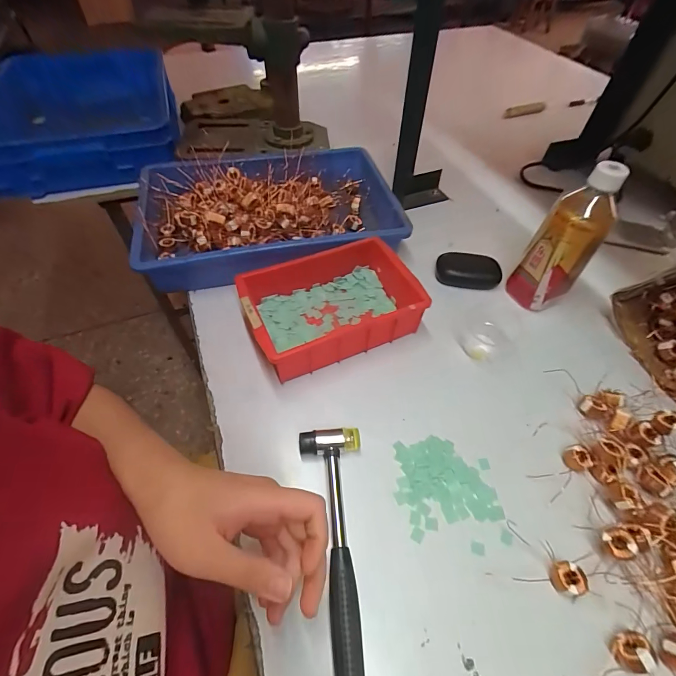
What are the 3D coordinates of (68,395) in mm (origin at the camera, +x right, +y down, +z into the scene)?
(-229, 49, 299)

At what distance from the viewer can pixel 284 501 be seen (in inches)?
8.86

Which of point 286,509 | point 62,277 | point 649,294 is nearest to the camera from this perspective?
point 286,509

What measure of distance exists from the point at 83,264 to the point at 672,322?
5.130 ft

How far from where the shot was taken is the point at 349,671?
0.252 metres

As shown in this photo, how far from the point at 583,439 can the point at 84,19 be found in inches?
71.12

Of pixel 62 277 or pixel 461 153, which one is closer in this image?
pixel 461 153

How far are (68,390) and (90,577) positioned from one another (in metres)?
0.167

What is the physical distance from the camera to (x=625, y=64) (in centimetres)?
58.1

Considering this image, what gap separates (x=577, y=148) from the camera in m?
0.673

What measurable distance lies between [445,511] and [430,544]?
0.108 feet

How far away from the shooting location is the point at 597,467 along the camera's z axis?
344 millimetres

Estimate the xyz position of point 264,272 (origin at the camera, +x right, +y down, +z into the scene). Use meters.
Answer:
(-0.087, -0.079, 0.420)

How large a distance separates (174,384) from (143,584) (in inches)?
42.46

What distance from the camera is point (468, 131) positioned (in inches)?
35.13

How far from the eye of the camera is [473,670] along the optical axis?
0.266 m

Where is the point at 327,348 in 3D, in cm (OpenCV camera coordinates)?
(-1.1, 1.2, 38.5)

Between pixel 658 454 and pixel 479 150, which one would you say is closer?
pixel 658 454

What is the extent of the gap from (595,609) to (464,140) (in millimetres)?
963

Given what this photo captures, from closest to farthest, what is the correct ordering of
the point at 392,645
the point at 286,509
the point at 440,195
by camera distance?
the point at 286,509 < the point at 392,645 < the point at 440,195

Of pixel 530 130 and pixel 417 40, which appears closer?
pixel 417 40

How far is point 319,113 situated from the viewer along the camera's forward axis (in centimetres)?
84.8

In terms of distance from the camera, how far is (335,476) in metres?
0.340
